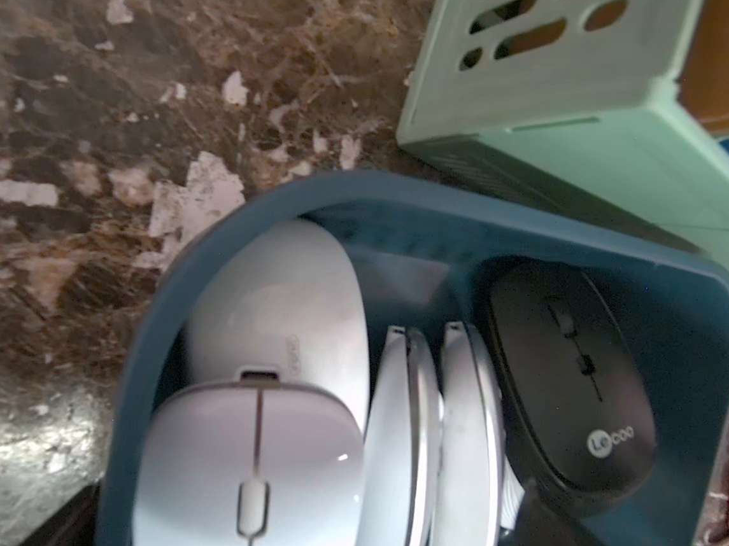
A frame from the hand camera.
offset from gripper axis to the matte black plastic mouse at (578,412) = Right: 10 centimeters; down: 3 centimeters.
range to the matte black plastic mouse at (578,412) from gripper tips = 11 centimeters.
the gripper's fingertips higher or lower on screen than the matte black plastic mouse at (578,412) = Lower.
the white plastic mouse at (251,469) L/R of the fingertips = Left.
